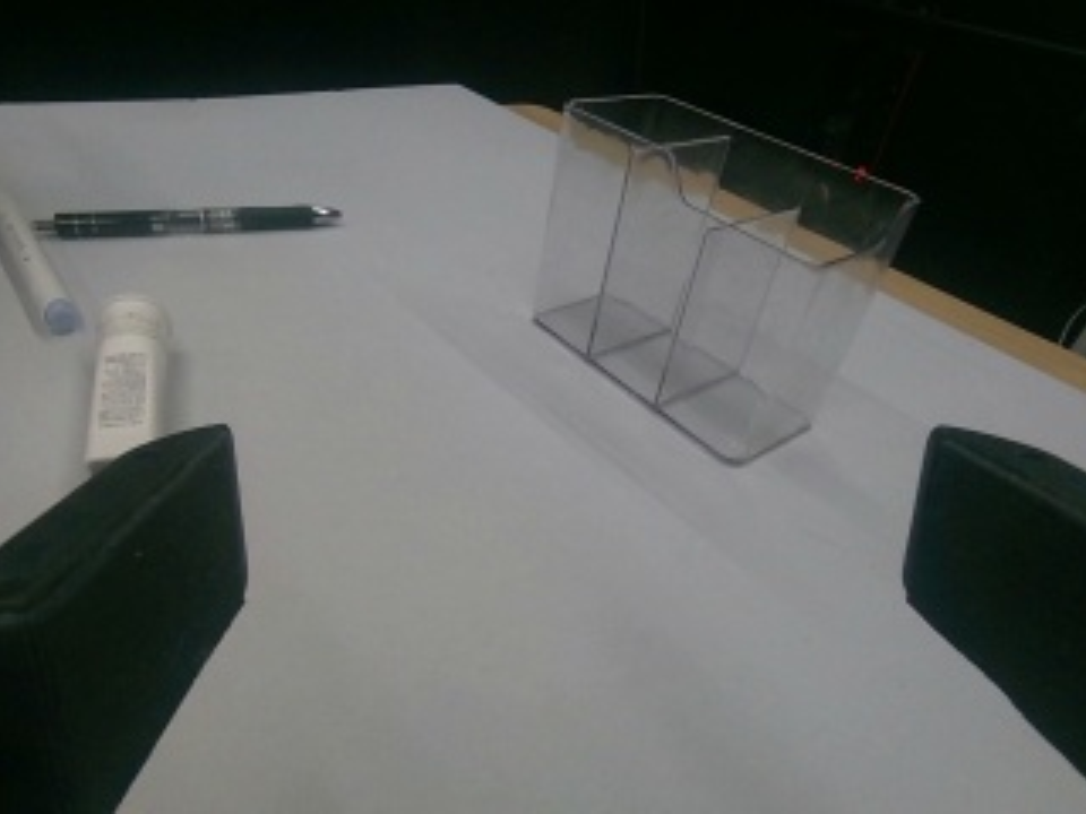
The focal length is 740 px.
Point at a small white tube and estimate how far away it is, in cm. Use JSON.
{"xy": [127, 398], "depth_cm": 23.5}
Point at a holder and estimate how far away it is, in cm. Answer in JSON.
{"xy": [721, 239], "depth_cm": 25.5}
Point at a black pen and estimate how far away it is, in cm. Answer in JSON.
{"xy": [229, 218], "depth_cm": 38.5}
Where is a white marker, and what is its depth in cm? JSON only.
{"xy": [52, 313], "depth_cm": 29.0}
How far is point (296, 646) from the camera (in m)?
0.196
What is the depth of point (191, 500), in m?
0.076
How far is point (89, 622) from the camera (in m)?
0.060
